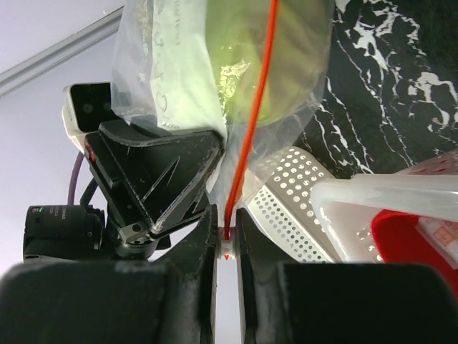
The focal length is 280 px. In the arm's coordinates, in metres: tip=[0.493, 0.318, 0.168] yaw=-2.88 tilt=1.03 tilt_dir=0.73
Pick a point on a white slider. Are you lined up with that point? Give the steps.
White slider: at (227, 247)
Where the gripper would land, going straight down: (432, 73)
Offset right in the image ~ 0.016 m, ignoring height (the point only appears left of the landing spot because of the viewpoint)
Offset up in the image ~ 0.014 m, ignoring height (the point only appears below the landing spot because of the viewpoint)
Image right, in the arm's axes = (cos(yaw), sin(yaw)) = (cos(-2.88), sin(-2.88)) = (-0.966, -0.259)
Image up, in the arm's axes = (-sin(yaw), cos(yaw)) = (0.259, -0.966)
Move = offset right * image right + offset up * image up = 0.016 * (-0.966, -0.259) + 0.014 * (0.259, -0.966) = (-0.012, -0.018) m
Target = tip + move = (0.493, 0.318) + (-0.012, -0.018) = (0.481, 0.300) m
Distance to move = sqrt((-0.012)**2 + (-0.018)**2) = 0.022 m
Lined up (within 0.02 m)? 0.022 >= 0.02, so no
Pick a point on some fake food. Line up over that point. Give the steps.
Fake food: at (236, 65)
Where the gripper would land, going straight down: (432, 73)
Offset right in the image ~ -0.051 m
Offset up in the image ~ 0.034 m
Image right, in the arm's axes = (cos(yaw), sin(yaw)) = (cos(-2.88), sin(-2.88)) = (-0.966, -0.259)
Image up, in the arm's axes = (-sin(yaw), cos(yaw)) = (0.259, -0.966)
Move = offset right * image right + offset up * image up = -0.051 * (-0.966, -0.259) + 0.034 * (0.259, -0.966) = (0.058, -0.020) m
Target = tip + move = (0.493, 0.318) + (0.058, -0.020) = (0.551, 0.298) m
Distance to move = sqrt(0.058**2 + (-0.020)**2) = 0.061 m
Lined up before the move (within 0.02 m)? 0.061 >= 0.02, so no
